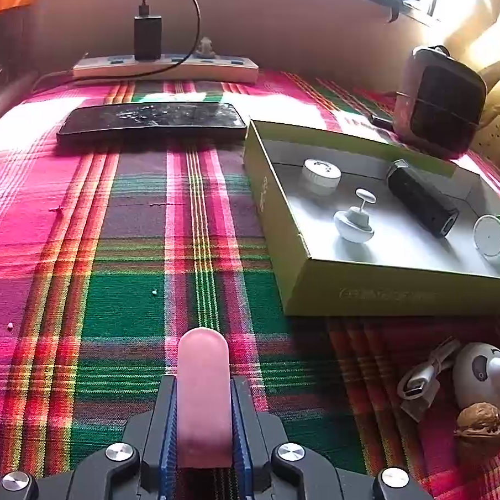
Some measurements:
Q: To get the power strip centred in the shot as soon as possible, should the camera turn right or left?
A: left
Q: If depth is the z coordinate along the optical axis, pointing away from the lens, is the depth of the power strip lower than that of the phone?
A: no
